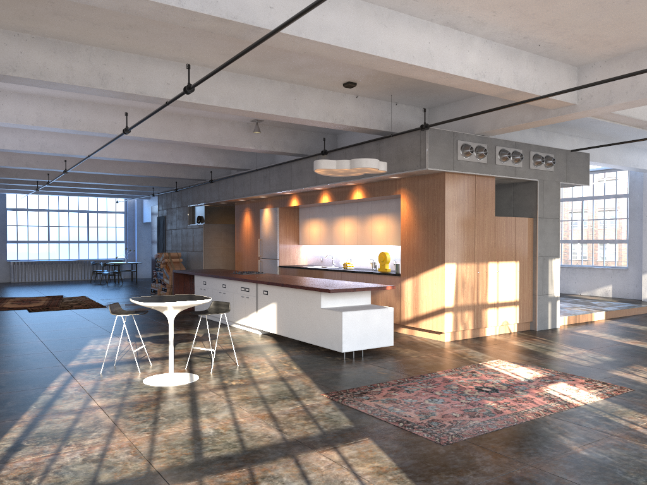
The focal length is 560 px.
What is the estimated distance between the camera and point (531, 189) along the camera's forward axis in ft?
33.4

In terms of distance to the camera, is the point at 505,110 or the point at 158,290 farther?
the point at 158,290

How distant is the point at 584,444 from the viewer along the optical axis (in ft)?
14.4

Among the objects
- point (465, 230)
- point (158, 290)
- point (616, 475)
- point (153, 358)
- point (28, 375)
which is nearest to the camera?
point (616, 475)

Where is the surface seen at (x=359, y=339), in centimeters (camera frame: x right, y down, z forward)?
(16, 117, 771)

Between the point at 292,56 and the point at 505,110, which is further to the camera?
the point at 505,110

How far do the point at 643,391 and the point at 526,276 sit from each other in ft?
13.8

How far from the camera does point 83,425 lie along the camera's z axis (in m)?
4.85

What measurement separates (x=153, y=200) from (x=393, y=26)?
65.2 ft

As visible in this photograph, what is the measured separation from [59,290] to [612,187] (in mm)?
17697

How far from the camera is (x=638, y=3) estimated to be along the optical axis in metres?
5.56

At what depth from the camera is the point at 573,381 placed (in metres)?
6.32

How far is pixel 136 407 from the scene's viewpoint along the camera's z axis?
17.7 ft

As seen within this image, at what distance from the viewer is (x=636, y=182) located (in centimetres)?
1568

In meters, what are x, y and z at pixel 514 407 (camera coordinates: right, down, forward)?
(1.61, 1.47, 5.38)

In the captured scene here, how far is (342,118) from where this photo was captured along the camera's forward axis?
8.87 m

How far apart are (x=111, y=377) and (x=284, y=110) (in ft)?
14.3

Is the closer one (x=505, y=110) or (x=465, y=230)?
(x=505, y=110)

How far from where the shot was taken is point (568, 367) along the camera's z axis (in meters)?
7.11

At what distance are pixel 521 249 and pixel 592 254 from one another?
8.01 metres

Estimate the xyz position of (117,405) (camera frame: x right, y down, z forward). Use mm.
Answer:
(-2243, 1474, 5458)

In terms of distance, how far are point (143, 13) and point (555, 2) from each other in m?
3.89

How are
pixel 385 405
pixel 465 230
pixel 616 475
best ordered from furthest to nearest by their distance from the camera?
pixel 465 230 > pixel 385 405 > pixel 616 475
